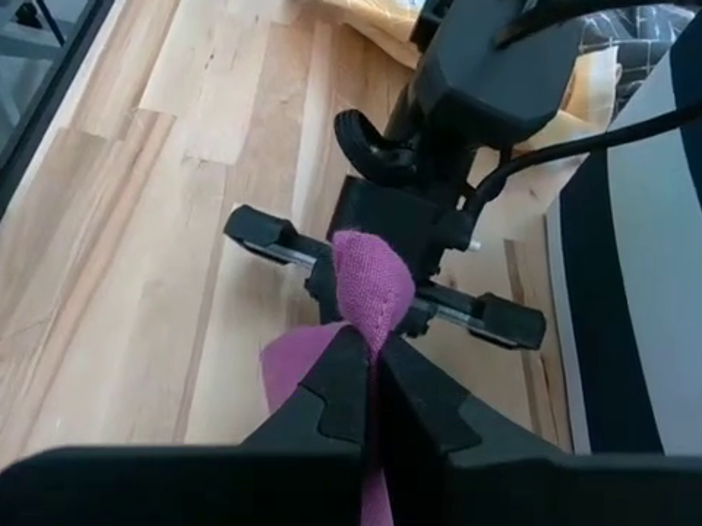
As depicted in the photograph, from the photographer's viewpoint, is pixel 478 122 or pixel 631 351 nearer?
pixel 478 122

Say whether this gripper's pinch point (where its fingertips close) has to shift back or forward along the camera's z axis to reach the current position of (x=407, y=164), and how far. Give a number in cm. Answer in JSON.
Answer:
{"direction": "forward", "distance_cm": 11.6}

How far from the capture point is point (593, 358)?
321 mm

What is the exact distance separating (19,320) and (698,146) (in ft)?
1.275

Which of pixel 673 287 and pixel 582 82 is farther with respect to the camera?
pixel 582 82

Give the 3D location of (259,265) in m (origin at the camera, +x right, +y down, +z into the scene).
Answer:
(-0.064, 0.002, 0.324)

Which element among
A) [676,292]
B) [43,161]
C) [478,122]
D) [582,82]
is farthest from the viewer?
[582,82]

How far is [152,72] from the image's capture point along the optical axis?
384 mm

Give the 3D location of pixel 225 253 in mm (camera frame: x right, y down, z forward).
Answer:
(-86, -6, 321)

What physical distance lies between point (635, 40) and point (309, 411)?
24.51 inches

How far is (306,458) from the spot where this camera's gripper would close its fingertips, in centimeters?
7.5

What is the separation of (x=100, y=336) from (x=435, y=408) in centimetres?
25.8

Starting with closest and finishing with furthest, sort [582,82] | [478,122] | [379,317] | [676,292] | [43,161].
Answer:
[379,317], [478,122], [676,292], [43,161], [582,82]

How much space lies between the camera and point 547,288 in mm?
387

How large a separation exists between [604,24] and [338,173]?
396mm

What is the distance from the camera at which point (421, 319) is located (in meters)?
0.259

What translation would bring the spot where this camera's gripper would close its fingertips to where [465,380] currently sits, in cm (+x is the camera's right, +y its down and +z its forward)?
(7.3, 6.2, 21.7)

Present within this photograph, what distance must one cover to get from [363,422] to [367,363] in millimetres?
21

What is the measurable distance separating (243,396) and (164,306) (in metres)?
0.076

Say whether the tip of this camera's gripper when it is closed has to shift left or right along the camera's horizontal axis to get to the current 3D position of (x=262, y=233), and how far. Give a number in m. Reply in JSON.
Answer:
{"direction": "left", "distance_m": 0.055}

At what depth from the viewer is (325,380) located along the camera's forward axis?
0.076m

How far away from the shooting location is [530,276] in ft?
1.273

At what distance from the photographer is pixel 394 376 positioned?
8.1 centimetres

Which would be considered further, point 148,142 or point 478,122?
point 148,142

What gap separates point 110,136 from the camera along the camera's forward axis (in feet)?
1.121

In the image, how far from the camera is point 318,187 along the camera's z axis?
37.3 cm

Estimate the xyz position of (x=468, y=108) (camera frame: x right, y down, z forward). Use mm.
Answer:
(48, -63, 197)
